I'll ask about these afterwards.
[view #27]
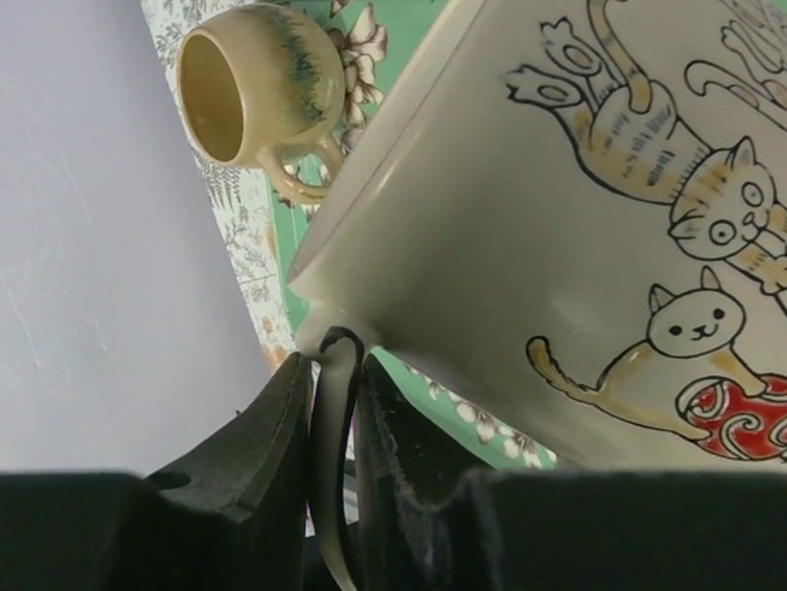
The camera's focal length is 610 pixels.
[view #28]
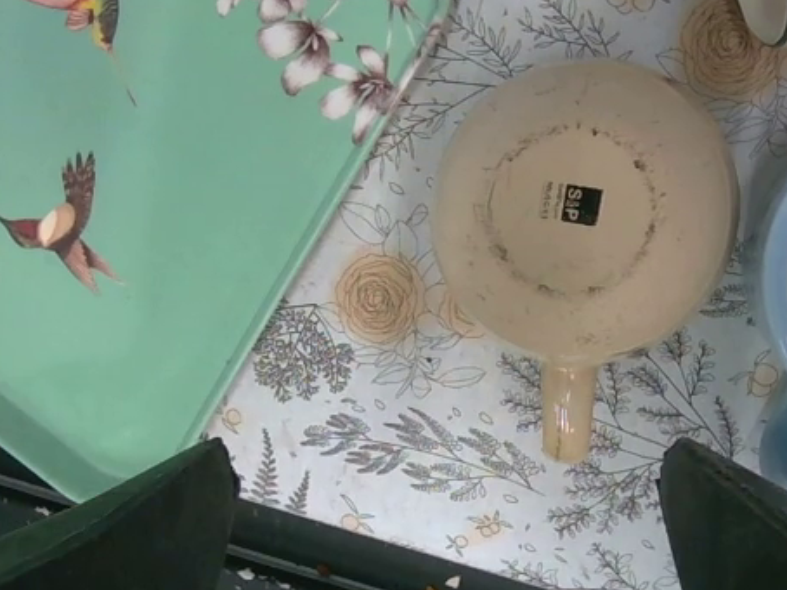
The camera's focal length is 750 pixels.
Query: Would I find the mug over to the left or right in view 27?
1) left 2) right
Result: 1
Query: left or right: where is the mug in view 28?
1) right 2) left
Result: 1
